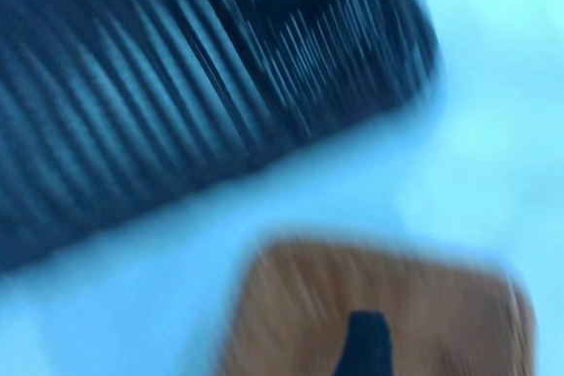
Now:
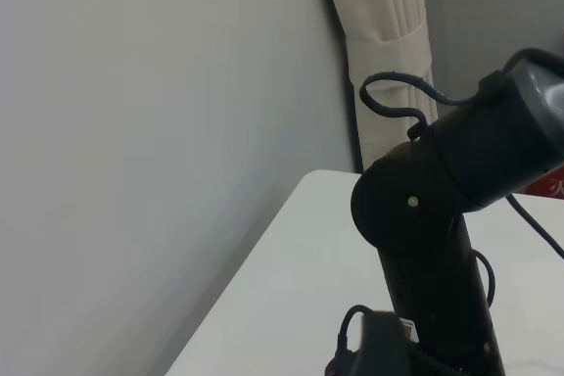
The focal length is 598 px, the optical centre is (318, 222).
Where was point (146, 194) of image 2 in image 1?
out of view
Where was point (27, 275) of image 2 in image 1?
out of view
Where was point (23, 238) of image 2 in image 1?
out of view
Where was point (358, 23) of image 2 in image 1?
out of view
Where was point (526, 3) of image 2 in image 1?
out of view
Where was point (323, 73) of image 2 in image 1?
out of view
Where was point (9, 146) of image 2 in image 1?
out of view
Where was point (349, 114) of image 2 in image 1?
out of view
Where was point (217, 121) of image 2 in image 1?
out of view
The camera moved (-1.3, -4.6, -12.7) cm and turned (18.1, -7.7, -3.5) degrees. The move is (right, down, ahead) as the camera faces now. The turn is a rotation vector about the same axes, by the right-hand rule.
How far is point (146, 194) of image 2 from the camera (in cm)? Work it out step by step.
In image 1: out of view, so can't triangulate
Depth by eye ≈ 71.5 cm
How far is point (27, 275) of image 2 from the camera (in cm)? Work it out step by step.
In image 1: out of view, so can't triangulate
Depth by eye ≈ 57.9 cm
